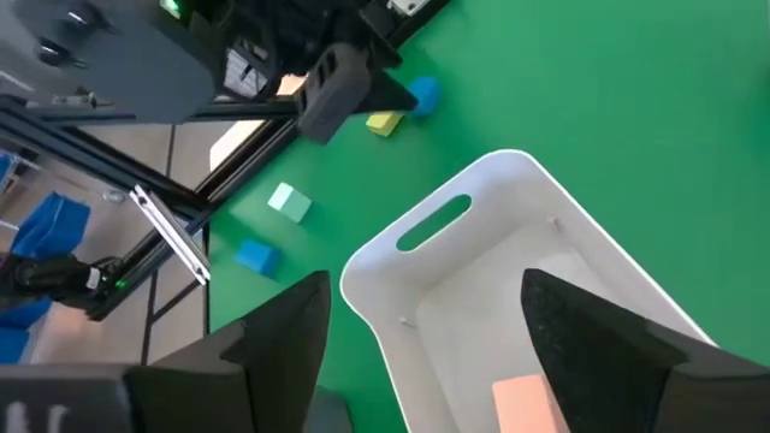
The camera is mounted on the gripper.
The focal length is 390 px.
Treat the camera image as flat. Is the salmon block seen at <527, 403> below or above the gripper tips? below
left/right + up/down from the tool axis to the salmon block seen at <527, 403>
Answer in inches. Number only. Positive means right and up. 2.4, -4.0
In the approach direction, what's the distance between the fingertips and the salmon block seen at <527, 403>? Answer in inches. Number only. 2.2
